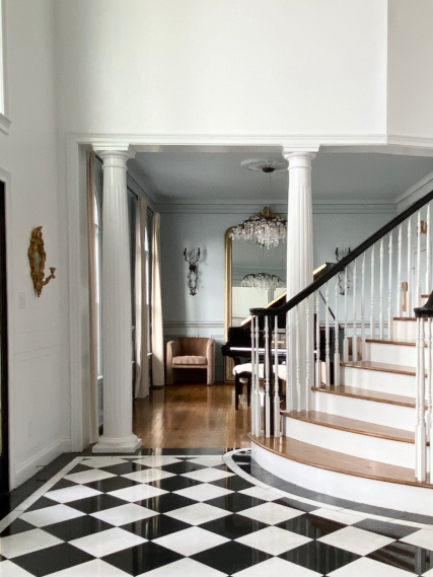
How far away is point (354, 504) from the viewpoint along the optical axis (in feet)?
12.2

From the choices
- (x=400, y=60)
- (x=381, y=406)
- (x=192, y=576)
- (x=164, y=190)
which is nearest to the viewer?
(x=192, y=576)

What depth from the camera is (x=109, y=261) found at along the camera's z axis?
5.50 metres

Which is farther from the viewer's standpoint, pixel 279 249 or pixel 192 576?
pixel 279 249

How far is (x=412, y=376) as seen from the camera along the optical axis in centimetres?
436

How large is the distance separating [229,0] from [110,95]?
4.26 ft

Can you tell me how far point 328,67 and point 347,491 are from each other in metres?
3.52

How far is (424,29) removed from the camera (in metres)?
5.31

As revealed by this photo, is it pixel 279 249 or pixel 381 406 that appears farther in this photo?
pixel 279 249

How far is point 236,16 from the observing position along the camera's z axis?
5.41 metres

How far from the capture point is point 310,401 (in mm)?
5053

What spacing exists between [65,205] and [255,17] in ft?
7.48

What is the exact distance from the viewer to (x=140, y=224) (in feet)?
31.2

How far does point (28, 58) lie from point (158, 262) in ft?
19.6

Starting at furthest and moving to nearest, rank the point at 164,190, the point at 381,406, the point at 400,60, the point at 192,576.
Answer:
the point at 164,190 > the point at 400,60 > the point at 381,406 > the point at 192,576

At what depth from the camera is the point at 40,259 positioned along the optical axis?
193 inches

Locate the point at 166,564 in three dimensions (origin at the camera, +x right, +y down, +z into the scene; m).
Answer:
(-0.24, 1.34, 2.94)

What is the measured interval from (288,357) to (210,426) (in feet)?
5.64

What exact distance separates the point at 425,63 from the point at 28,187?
3435mm

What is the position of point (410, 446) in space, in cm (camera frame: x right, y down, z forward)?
(123, 101, 380)

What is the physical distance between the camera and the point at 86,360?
5.53 meters

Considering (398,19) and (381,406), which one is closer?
(381,406)

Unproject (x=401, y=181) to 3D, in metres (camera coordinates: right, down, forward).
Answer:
(2.91, -1.68, 9.66)
